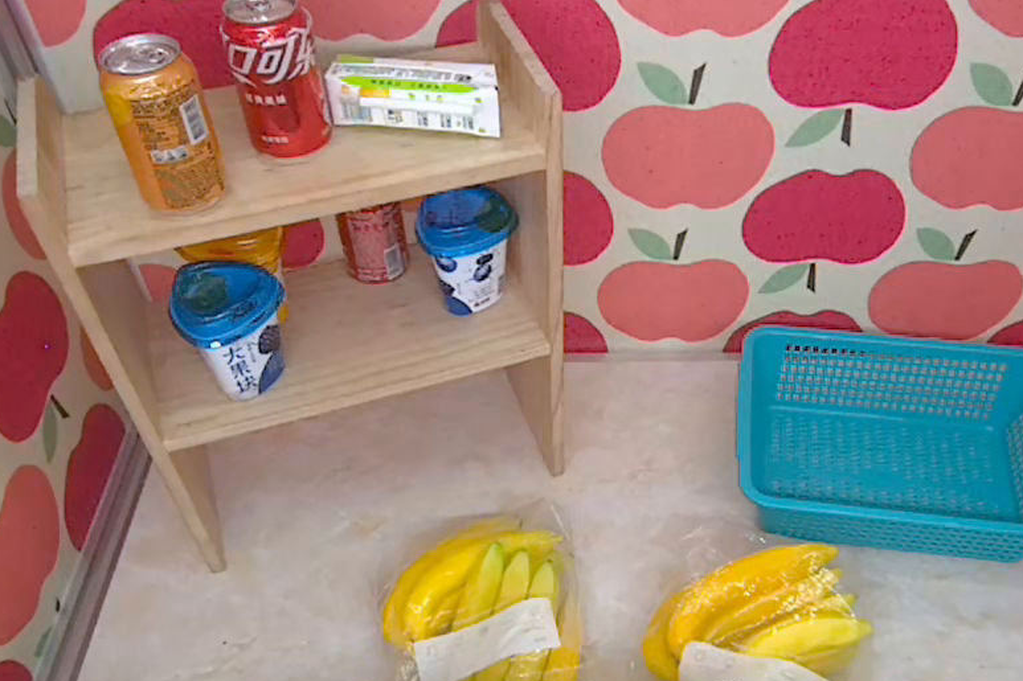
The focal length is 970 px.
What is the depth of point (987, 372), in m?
1.113
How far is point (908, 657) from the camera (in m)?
0.973
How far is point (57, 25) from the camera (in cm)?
94.0
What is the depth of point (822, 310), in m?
1.223
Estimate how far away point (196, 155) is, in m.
0.701
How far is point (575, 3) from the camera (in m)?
0.934
